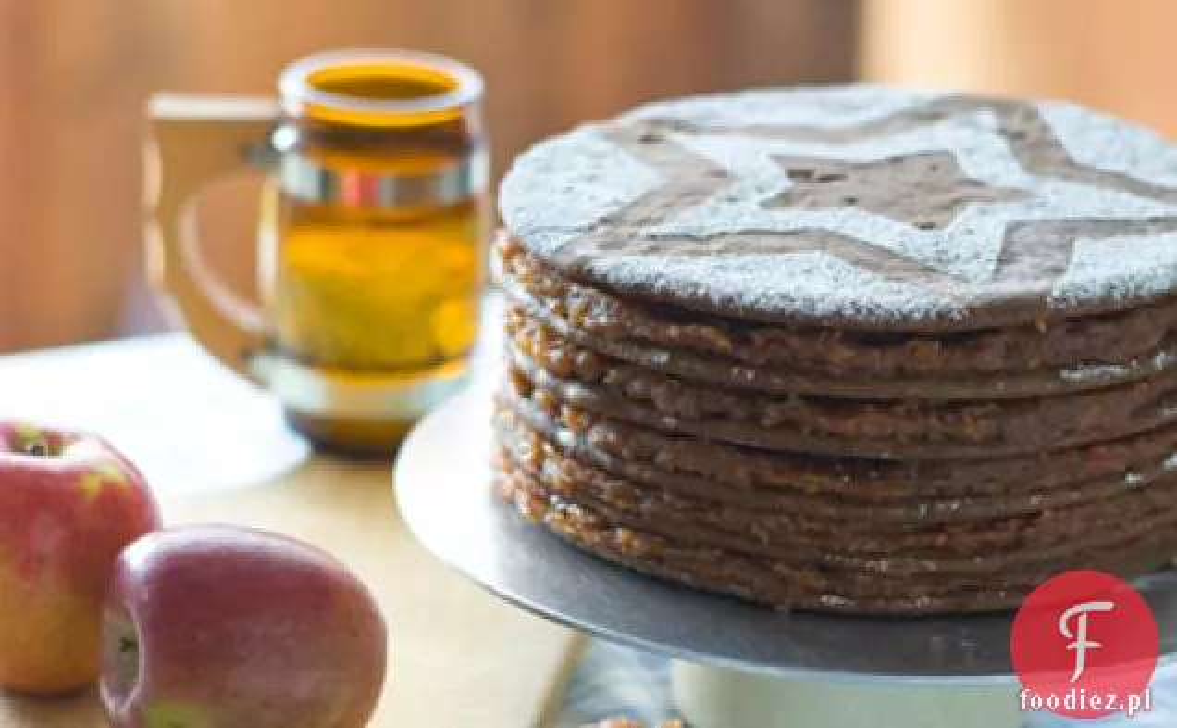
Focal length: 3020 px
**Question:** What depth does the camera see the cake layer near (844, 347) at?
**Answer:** About 35.2 inches.

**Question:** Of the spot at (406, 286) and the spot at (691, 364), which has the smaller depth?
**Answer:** The spot at (691, 364).

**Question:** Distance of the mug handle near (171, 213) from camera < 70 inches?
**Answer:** Yes.

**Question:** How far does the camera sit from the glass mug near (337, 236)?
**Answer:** About 44.0 inches.

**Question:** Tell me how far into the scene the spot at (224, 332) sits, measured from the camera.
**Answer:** About 45.9 inches.

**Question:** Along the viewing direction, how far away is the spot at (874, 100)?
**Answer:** About 43.5 inches.

